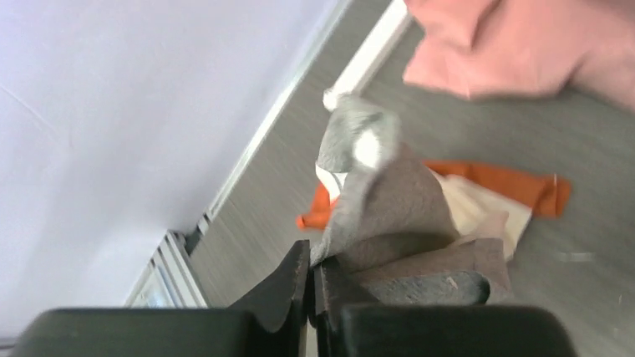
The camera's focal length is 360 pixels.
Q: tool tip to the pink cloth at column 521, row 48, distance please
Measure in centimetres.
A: 29.2 cm
